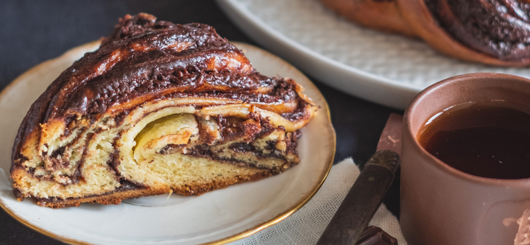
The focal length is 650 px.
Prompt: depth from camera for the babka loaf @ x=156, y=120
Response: 321 mm

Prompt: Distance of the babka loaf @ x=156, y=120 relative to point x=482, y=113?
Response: 155 mm

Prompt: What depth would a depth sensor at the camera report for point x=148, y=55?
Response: 313 mm

